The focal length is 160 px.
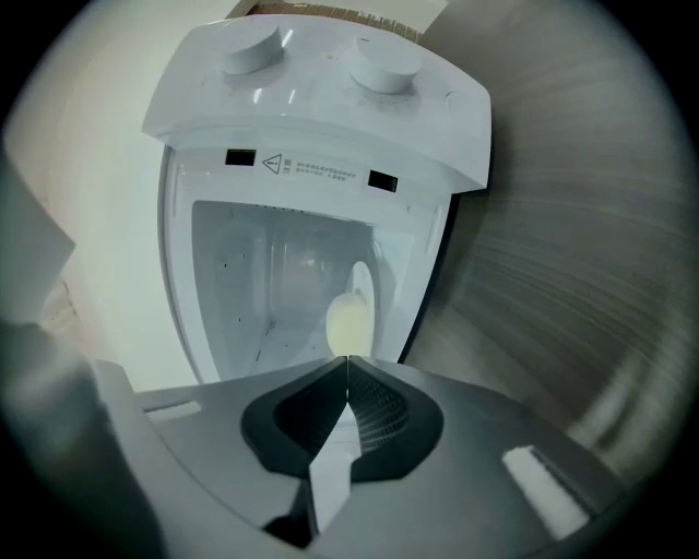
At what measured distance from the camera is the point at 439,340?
144 mm

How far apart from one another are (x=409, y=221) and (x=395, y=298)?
7.1 centimetres

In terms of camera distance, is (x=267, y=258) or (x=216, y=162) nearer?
(x=216, y=162)

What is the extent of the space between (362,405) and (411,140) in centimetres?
16.2

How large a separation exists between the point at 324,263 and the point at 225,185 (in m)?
0.31

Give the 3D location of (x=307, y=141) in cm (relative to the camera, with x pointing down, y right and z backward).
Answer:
(-8.5, -2.6, -8.4)

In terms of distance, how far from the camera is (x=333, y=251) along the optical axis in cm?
38.9

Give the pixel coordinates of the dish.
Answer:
(353, 310)

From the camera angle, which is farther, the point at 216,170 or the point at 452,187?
the point at 452,187

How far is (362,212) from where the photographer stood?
11.6cm

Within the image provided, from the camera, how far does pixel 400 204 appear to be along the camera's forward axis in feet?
0.39

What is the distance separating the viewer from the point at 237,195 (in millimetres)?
96

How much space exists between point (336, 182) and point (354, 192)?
0.046 ft

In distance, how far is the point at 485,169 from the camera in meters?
0.09

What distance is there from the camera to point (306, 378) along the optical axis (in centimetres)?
7.3

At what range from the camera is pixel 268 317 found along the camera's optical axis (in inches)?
15.54

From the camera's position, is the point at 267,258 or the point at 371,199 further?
the point at 267,258

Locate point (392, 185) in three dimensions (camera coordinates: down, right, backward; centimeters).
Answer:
(-7.0, 3.2, -11.3)
